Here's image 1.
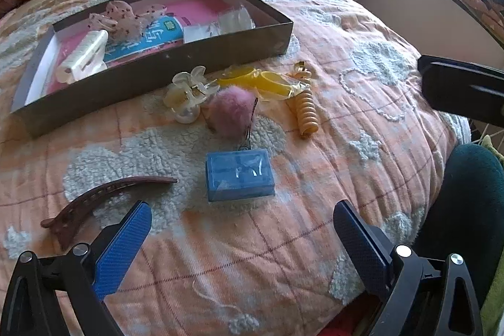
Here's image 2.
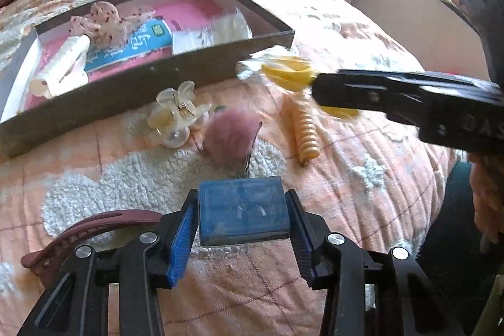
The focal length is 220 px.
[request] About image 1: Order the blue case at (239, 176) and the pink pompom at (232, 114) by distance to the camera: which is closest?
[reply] The blue case
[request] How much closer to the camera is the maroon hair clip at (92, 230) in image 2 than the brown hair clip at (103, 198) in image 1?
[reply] 37 mm
